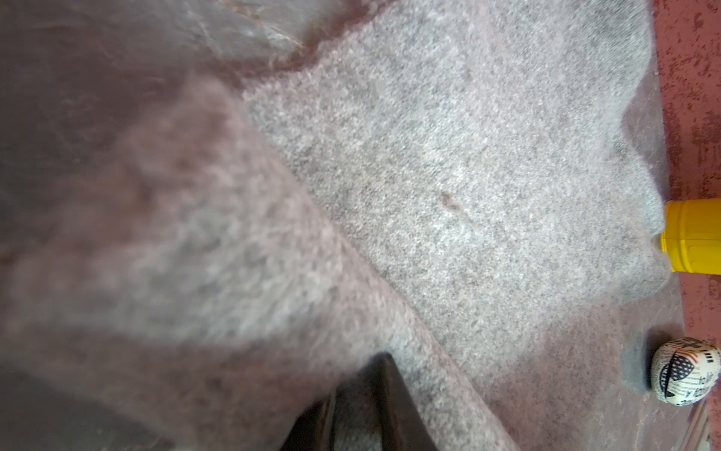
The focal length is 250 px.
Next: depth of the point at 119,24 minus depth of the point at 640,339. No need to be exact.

about -207 mm

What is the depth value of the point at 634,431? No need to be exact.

about 275 mm

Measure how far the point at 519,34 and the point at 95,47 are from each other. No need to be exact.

about 193 mm

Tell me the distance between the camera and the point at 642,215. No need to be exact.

about 222 mm

